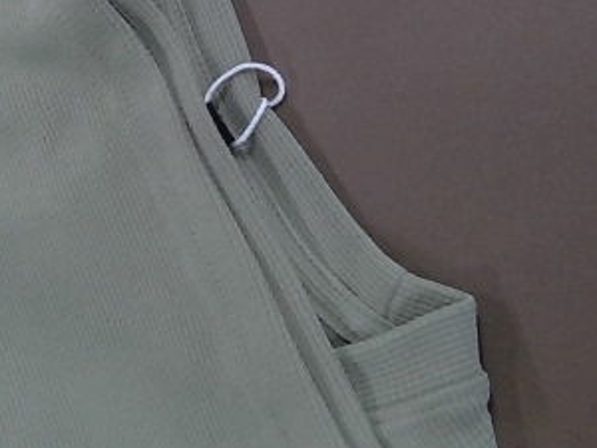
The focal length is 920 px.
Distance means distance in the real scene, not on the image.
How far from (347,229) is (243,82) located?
54 millimetres

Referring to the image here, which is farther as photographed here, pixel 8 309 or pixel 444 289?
pixel 8 309

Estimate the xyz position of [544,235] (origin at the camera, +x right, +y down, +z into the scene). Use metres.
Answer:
(0.064, 0.003, 0.252)

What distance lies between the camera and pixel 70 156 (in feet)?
0.968

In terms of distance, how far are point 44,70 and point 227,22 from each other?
0.217 ft

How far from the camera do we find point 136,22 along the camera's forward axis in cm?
28.4

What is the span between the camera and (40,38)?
296mm

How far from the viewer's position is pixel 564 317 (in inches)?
9.88

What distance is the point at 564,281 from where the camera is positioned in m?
0.251

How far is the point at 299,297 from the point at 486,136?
0.225ft

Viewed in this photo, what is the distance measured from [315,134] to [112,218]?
0.071 meters

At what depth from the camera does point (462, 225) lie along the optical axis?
0.259 m

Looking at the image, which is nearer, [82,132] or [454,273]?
[454,273]

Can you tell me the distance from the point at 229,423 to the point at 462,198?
95mm

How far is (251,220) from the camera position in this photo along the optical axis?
270mm

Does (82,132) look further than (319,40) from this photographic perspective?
Yes

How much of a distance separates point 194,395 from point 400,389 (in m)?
0.064

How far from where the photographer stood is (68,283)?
0.970 feet

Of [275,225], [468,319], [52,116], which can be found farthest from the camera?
[52,116]

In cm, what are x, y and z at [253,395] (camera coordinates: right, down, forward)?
(-1.3, 4.9, 27.5)

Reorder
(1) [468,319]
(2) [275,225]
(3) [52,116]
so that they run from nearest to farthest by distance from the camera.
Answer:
(1) [468,319] < (2) [275,225] < (3) [52,116]

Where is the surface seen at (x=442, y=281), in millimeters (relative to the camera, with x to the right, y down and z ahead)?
(39, 15, 261)

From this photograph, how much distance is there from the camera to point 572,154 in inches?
9.79
